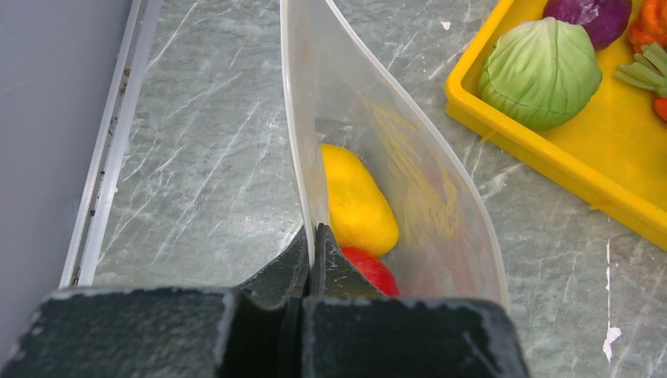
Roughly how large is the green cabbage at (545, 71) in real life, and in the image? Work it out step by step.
True size ≈ 9.3 cm
Edges: (496, 42), (590, 98)
Apparent size = √((590 - 496)² + (98 - 42)²) = 109 px
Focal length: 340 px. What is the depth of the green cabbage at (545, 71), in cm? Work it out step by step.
Distance = focal length × true size / apparent size = 340 × 9.3 / 109 = 29.0 cm
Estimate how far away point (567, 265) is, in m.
0.33
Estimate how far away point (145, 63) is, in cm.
37.3
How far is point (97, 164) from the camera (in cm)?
36.9
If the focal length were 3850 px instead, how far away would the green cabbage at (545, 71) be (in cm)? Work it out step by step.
Distance = focal length × true size / apparent size = 3850 × 9.3 / 109 = 328.5 cm
